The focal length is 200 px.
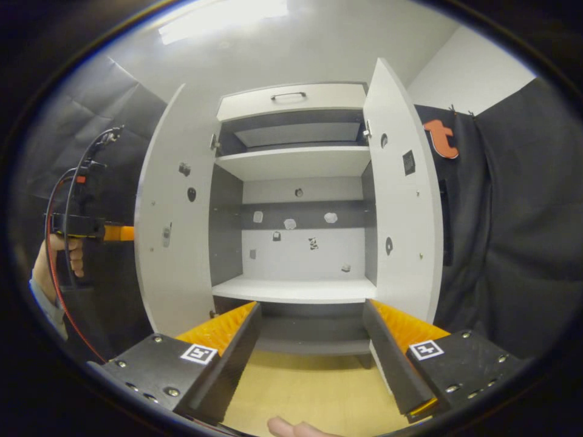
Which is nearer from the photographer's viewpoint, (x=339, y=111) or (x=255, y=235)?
(x=339, y=111)

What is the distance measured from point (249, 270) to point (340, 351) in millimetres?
434

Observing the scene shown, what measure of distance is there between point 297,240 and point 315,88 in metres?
0.55

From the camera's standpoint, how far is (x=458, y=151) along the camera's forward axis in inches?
24.25

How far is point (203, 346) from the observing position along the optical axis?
80 millimetres

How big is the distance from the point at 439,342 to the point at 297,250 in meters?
0.59

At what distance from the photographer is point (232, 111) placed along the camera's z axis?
47.1 centimetres

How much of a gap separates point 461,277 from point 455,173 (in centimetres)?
53.3

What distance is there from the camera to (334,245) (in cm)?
61.6

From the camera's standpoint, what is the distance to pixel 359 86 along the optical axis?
1.329ft

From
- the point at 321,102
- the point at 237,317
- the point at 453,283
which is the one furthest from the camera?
the point at 453,283

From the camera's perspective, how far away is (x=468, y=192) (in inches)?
23.38

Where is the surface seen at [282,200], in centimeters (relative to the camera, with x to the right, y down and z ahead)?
(-3.0, -6.9, 65.9)

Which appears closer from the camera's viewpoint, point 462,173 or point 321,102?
point 321,102

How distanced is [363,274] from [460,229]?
0.51 metres

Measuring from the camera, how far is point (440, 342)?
0.06 meters

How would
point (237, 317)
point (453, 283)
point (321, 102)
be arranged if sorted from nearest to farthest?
point (237, 317) → point (321, 102) → point (453, 283)

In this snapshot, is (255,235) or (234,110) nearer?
(234,110)

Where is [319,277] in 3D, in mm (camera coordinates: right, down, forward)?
(92, 224, 618)

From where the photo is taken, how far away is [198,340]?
85mm

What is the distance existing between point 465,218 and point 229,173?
3.139 ft

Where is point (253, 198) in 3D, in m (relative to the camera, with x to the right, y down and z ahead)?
(-0.135, -0.079, 0.677)

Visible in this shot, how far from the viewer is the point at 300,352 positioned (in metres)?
0.37
